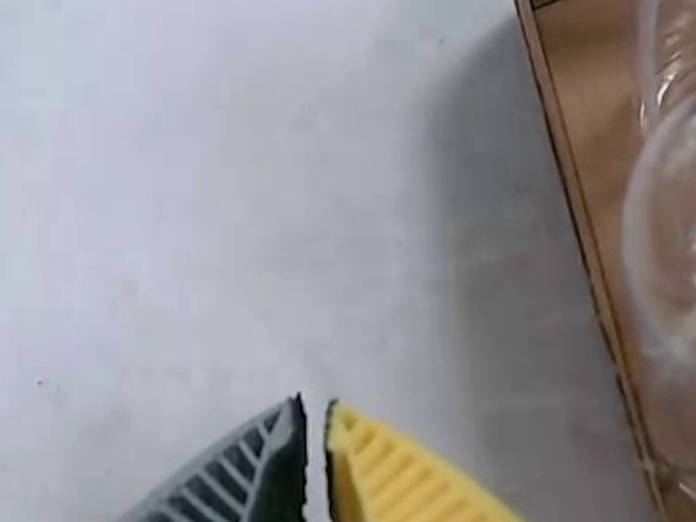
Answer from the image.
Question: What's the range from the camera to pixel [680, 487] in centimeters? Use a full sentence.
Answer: Relative to the camera, pixel [680, 487] sits at a depth of 15.4 centimetres.

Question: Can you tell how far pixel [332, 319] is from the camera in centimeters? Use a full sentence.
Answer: From where the picture was taken, pixel [332, 319] is about 19.9 centimetres away.

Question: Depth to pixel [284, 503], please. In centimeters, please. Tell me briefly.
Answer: The camera's distance to pixel [284, 503] comes out to 11.6 centimetres.

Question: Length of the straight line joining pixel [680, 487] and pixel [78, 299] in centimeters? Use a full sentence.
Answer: The real-world distance between pixel [680, 487] and pixel [78, 299] is approximately 16.3 centimetres.

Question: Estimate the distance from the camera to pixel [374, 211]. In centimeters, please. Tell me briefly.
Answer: Pixel [374, 211] lies at roughly 20.8 centimetres from the camera.

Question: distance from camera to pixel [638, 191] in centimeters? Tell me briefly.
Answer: The depth of pixel [638, 191] is 18.5 centimetres.

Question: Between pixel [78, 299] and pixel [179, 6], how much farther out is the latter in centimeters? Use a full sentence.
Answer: The difference in camera distance, pixel [179, 6] minus pixel [78, 299], is 4.0 centimetres.

